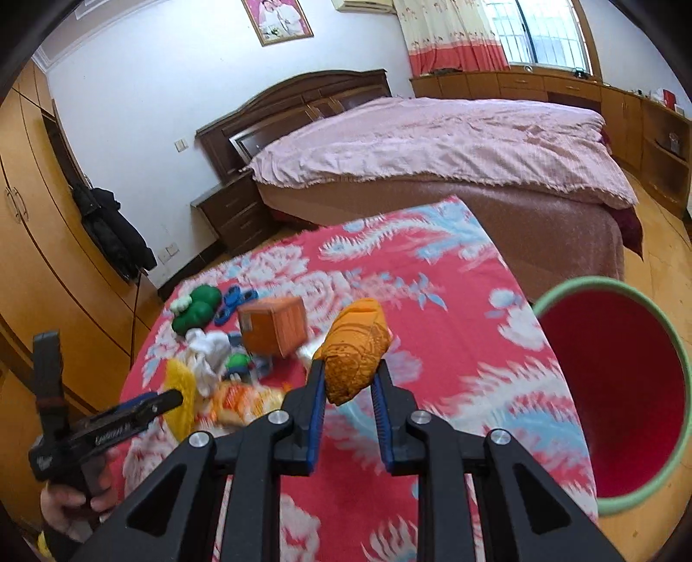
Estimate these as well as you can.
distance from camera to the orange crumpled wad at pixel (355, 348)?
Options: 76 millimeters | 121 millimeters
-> 121 millimeters
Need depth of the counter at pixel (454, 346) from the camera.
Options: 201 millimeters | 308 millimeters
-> 201 millimeters
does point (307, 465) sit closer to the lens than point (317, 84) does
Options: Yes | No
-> Yes
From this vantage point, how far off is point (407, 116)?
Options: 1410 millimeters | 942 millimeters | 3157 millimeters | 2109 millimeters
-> 1410 millimeters
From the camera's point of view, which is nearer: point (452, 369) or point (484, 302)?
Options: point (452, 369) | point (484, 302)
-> point (452, 369)
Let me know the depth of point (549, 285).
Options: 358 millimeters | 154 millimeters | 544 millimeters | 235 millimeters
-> 544 millimeters
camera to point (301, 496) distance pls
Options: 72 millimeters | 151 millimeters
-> 151 millimeters
